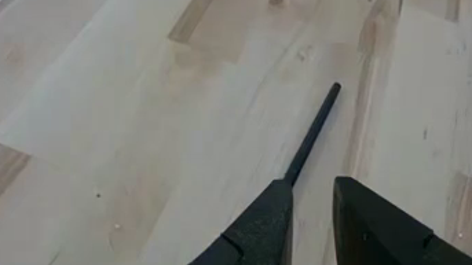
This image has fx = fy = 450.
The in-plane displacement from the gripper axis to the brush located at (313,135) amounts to 1 cm right and 3 cm down.
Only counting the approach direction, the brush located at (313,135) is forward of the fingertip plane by 12 cm.
